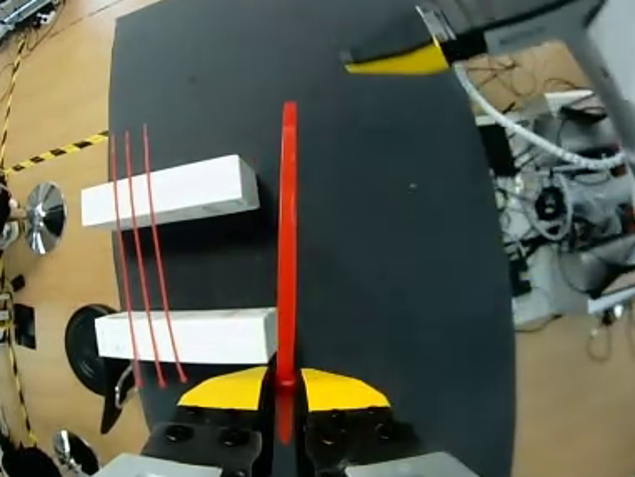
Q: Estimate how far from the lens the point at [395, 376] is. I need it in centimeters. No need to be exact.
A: 55 centimetres or so.
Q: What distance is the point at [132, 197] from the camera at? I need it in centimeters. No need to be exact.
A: Around 47 centimetres.
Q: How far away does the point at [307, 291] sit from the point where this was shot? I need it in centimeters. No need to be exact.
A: 56 centimetres from the camera.
